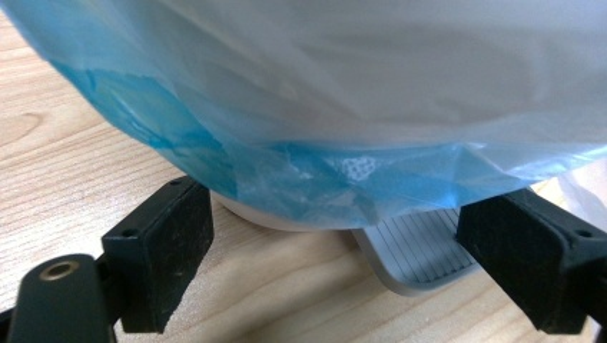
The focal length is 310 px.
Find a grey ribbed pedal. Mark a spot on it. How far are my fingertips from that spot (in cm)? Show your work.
Where the fingertips would meet: at (330, 192), depth ≈ 11.4 cm
Grey ribbed pedal: at (418, 247), depth ≈ 9.3 cm
Forward = object depth − fingertip depth = 9.3 − 11.4 = -2.1 cm
Right of the fingertips ≈ 2.5 cm
Down from the fingertips ≈ 1.6 cm
Straight-line distance = √(forward² + right² + down²) = √((-2.1)² + 2.5² + 1.6²) = 3.6 cm
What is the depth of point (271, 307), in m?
0.111
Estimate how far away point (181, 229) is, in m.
0.075
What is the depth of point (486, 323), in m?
0.116
